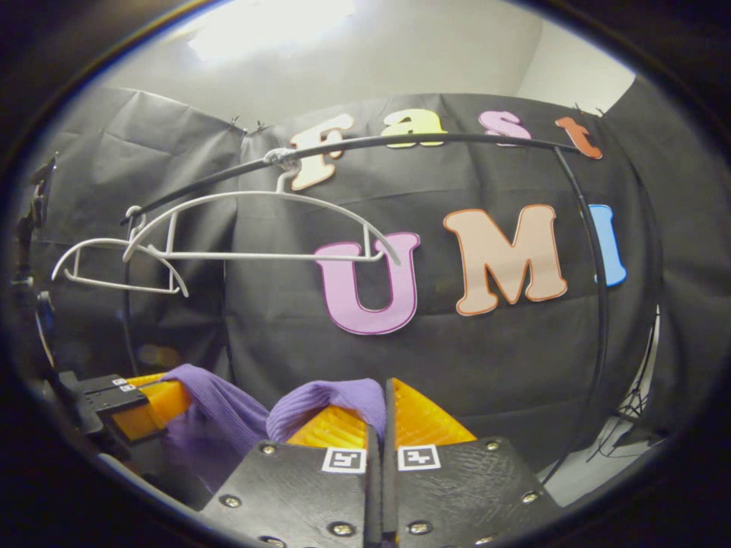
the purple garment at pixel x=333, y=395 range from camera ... 111 millimetres
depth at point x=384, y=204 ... 661 millimetres
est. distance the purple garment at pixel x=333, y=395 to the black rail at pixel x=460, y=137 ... 388 millimetres
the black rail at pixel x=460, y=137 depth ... 292 millimetres
